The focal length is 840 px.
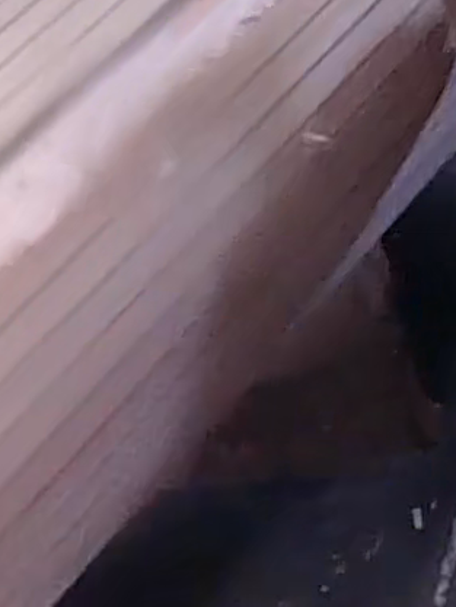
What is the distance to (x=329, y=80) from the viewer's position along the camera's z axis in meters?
0.473

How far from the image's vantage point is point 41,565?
1.545 ft

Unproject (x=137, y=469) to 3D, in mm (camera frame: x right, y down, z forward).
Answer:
(-52, 96, 502)

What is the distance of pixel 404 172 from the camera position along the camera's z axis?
0.551 metres

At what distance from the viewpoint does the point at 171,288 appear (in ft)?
1.535

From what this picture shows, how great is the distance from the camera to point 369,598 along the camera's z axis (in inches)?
19.84

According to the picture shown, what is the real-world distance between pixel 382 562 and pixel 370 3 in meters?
0.335

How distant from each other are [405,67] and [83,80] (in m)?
0.192

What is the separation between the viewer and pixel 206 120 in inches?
17.77

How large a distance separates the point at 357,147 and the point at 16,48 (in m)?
0.204

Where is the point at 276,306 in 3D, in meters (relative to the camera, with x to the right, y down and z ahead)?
(0.030, 0.001, 0.518)

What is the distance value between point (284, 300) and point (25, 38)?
8.45 inches

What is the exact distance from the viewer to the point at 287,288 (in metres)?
0.521

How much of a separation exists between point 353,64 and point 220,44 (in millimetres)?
80

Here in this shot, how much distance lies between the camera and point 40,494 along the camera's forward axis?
1.503ft

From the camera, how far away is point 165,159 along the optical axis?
449 mm

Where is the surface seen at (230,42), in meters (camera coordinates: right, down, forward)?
(0.002, -0.145, 0.456)
